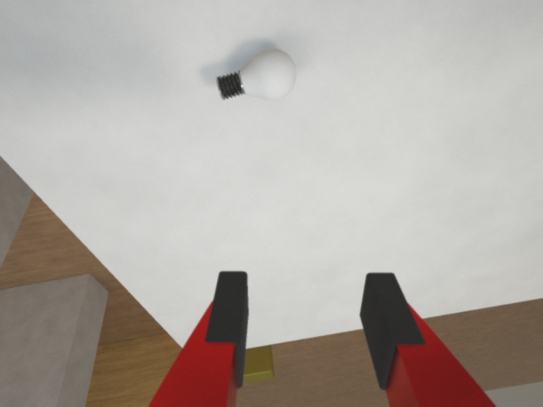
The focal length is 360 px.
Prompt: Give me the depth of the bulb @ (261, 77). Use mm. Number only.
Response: 165

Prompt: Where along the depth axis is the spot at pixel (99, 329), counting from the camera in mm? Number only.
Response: 1397

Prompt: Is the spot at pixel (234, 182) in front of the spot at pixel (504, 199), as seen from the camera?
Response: yes

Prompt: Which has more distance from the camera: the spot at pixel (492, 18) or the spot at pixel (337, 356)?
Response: spot at pixel (337, 356)

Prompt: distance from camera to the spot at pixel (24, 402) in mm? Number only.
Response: 1111

